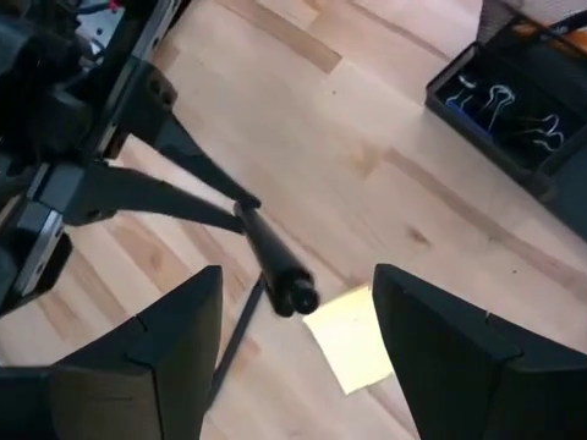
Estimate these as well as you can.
How far away is the organizer seen at (559, 117) from the hand's fingertips? -> The organizer seen at (559, 117) is 0.290 metres away.
